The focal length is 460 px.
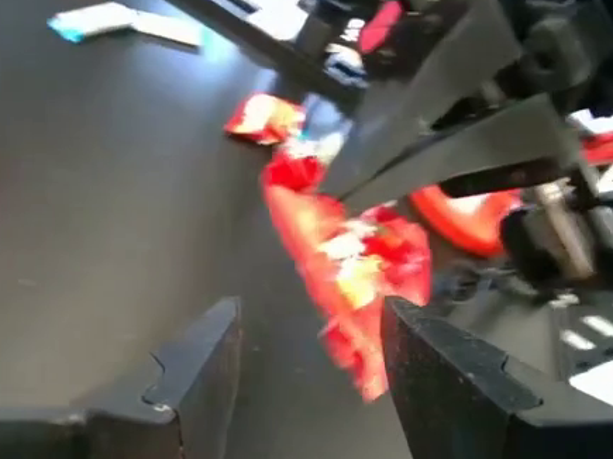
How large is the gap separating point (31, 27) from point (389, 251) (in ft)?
1.322

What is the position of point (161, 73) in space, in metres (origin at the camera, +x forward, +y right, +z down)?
(0.431, -0.141, -0.151)

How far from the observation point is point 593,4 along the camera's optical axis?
159 millimetres

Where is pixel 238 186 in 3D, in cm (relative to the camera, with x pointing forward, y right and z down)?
(38.1, -5.8, -3.6)

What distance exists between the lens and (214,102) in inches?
17.48

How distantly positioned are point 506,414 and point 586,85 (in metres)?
0.155

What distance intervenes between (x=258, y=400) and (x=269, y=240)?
130 mm

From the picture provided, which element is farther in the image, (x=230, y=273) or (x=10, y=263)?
(x=230, y=273)

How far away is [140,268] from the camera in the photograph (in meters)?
0.285

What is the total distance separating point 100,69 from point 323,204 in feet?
1.089

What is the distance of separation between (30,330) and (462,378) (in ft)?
0.769

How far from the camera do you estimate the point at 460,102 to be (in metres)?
0.162

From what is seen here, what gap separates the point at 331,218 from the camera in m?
0.156

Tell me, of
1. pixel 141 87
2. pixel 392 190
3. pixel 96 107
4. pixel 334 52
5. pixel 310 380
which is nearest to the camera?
pixel 392 190

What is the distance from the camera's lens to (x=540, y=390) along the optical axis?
6.5cm

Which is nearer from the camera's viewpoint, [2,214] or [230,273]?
[2,214]

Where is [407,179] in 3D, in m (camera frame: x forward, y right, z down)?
(0.156, 0.033, -0.016)

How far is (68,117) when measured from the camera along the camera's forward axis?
0.338 meters

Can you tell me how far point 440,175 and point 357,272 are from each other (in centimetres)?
4.3

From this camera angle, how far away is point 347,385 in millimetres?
308

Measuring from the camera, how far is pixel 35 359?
8.65 inches

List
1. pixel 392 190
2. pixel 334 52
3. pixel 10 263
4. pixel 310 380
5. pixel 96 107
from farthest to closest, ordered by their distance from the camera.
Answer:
pixel 334 52, pixel 96 107, pixel 310 380, pixel 10 263, pixel 392 190
